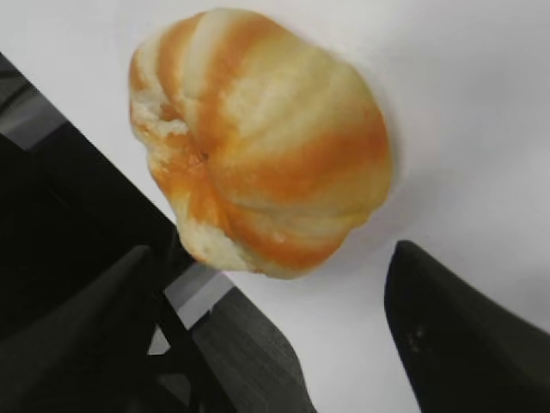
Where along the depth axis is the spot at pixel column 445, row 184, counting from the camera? roughly 15.4 cm
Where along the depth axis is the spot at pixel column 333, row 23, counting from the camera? roughly 14.3 cm
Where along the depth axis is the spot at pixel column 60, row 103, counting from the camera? roughly 20.3 cm
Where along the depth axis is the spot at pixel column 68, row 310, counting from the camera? roughly 8.6 cm
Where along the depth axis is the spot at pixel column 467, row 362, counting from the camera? roughly 7.7 cm
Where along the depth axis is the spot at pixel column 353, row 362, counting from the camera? roughly 20.9 cm
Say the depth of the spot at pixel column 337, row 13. roughly 14.1 cm
